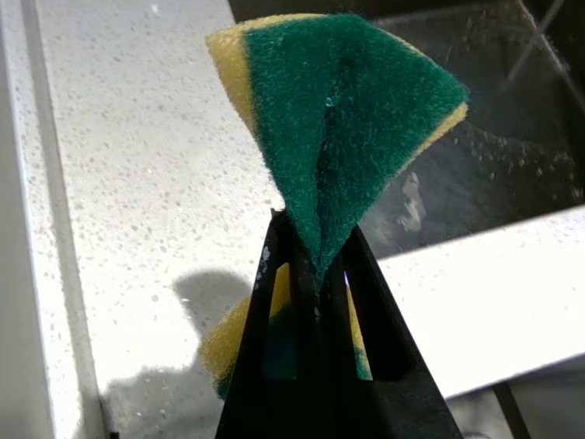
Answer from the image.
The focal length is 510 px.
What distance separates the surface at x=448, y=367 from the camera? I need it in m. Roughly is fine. Approx. 0.34 m.
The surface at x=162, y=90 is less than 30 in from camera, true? Yes.
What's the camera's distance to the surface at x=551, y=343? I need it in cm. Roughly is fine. Approx. 35 cm.
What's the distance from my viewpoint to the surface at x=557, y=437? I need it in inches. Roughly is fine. Approx. 37 in.
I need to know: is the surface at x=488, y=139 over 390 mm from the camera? Yes.
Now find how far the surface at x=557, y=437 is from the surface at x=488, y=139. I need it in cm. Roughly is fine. Approx. 63 cm.
